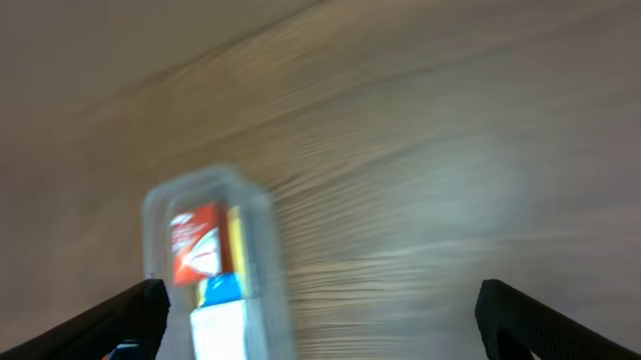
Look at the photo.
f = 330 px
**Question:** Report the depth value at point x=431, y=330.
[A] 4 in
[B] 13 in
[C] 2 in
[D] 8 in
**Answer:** B

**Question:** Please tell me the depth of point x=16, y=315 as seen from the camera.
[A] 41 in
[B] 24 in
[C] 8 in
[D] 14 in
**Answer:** B

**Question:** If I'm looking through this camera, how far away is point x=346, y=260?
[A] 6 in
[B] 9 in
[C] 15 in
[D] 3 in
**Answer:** C

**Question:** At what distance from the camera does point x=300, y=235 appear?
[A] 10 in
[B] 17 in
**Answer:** B

